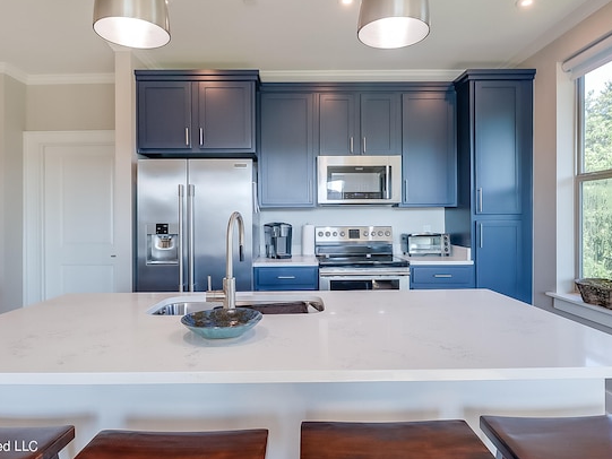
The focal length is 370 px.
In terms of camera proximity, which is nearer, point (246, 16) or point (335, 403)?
point (335, 403)

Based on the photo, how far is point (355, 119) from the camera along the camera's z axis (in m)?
3.24

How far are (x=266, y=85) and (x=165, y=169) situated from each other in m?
1.14

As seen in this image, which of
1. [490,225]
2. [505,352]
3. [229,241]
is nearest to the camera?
[505,352]

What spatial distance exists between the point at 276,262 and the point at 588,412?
222 centimetres

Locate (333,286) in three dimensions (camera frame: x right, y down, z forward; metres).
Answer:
(0.22, 0.47, 2.98)

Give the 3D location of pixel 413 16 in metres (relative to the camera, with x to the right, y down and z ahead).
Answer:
(0.34, -0.68, 1.16)

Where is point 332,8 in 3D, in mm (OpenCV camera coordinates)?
(169, -1447, 2384)

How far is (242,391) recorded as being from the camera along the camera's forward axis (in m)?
1.13

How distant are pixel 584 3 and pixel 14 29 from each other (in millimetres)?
3929

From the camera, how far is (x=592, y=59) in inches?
97.4

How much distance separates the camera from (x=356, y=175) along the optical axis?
10.5 ft

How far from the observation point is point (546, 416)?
3.80 ft

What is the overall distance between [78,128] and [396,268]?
3215mm

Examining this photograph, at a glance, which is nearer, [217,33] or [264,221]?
[217,33]

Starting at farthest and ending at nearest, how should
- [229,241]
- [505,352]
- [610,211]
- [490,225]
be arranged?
[490,225], [610,211], [229,241], [505,352]

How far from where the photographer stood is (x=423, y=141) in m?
3.25

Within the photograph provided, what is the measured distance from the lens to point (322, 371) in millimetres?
858

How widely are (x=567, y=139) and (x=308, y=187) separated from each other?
2.00m

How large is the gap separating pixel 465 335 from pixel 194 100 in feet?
8.92

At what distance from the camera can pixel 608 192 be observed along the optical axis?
8.02 feet

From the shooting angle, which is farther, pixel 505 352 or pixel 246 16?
pixel 246 16

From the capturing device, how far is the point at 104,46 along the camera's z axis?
289cm
